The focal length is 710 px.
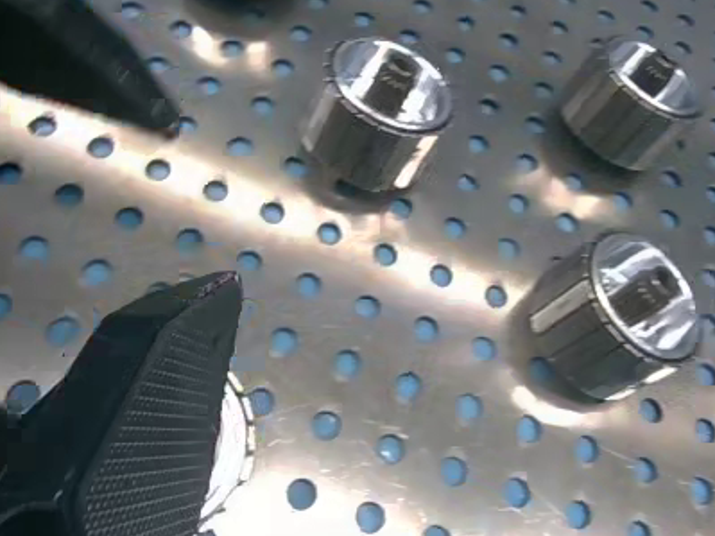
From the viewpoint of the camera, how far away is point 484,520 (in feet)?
0.556

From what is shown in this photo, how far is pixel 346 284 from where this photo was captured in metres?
0.185

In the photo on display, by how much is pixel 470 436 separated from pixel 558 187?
86 millimetres

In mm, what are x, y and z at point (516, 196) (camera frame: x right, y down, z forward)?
(49, -22, 214)

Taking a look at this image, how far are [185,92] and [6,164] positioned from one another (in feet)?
0.163

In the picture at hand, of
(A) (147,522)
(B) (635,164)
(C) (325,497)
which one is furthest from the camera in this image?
(B) (635,164)

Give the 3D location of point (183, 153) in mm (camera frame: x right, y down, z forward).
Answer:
(-47, -31, 191)

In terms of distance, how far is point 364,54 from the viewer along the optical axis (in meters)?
0.184

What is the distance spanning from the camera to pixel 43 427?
6.7 cm

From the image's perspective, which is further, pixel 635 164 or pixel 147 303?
pixel 635 164

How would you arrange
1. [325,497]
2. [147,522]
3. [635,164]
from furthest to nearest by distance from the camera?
[635,164] > [325,497] > [147,522]

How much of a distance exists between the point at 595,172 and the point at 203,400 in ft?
0.564

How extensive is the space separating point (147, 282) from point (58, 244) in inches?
0.91

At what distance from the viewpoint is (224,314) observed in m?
0.100

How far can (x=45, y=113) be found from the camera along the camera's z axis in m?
0.188

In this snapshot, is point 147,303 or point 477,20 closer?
point 147,303

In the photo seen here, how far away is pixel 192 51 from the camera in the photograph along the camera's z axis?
0.679ft

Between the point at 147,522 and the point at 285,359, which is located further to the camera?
the point at 285,359

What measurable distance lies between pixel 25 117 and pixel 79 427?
0.145m

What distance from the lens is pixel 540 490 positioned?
17.5cm

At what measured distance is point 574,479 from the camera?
17.9 centimetres

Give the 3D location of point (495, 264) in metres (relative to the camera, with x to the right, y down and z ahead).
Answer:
(0.039, -0.001, 0.200)

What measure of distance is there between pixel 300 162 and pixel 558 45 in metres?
0.111
